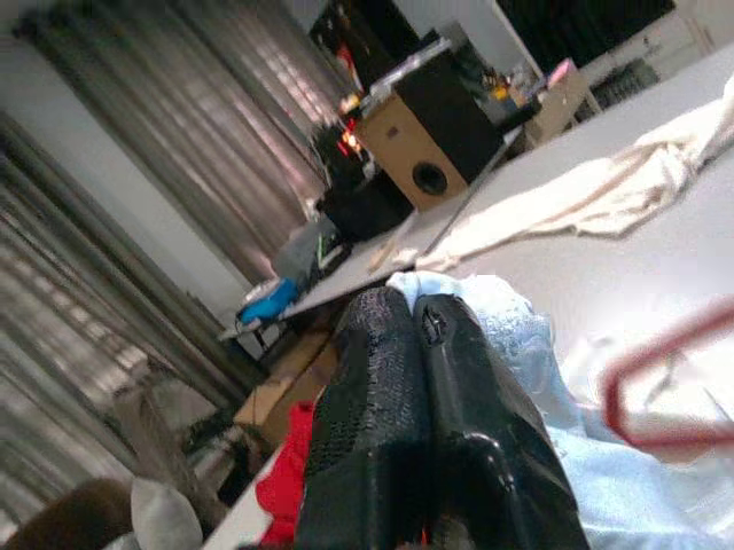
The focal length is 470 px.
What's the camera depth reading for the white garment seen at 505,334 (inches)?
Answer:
4.2 in.
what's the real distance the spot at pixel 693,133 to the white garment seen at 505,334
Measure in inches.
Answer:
25.3 in.
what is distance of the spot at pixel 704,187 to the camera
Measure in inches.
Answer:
20.9 in.
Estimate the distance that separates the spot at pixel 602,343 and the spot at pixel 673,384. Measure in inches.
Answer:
3.7 in.
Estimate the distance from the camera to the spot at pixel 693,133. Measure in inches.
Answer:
23.2 in.
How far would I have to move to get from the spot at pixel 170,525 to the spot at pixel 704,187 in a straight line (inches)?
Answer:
50.0 in.
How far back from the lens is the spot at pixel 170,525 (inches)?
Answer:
44.3 in.
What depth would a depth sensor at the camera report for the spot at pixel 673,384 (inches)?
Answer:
13.8 in.
